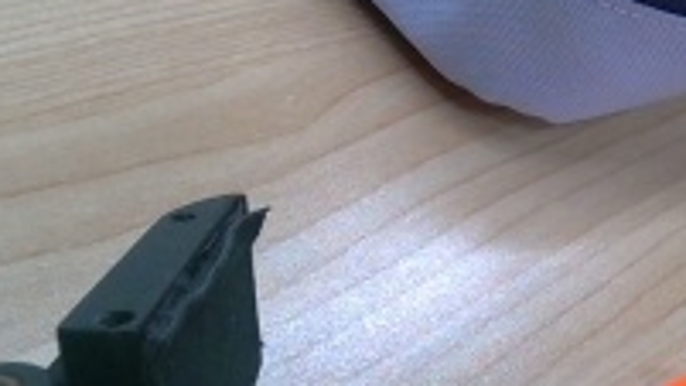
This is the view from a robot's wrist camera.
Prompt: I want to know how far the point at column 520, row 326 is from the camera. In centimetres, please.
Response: 13.5

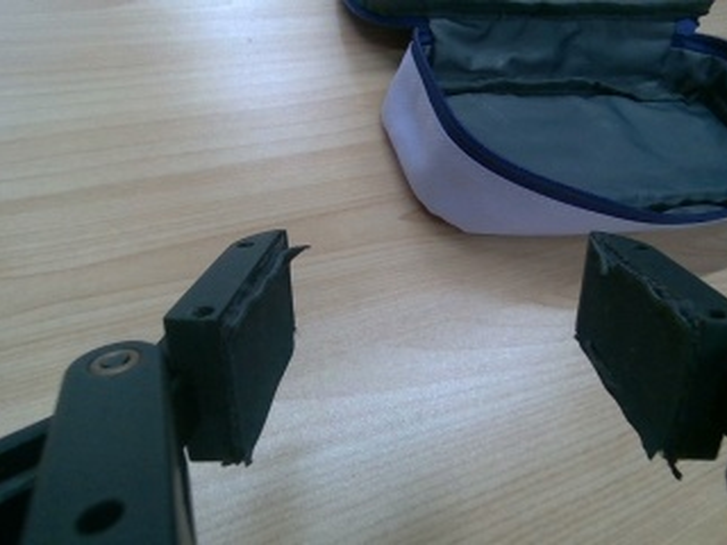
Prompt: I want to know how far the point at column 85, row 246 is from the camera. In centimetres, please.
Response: 18.5

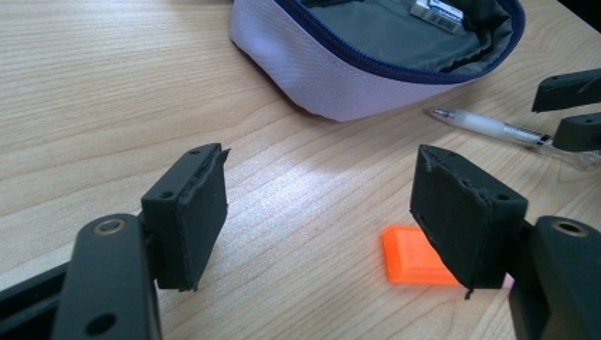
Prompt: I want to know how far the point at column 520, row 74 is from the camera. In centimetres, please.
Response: 28.0

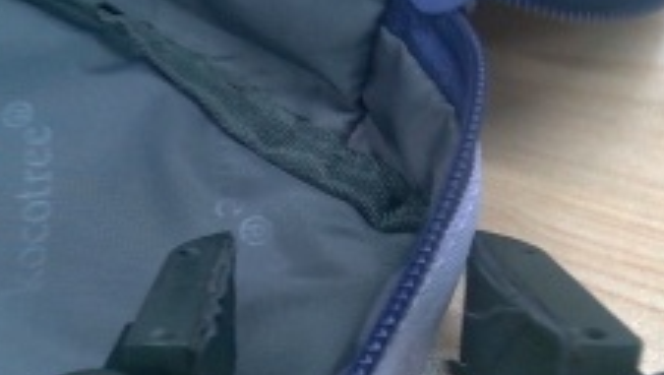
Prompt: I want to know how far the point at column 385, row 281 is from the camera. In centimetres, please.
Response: 10.2

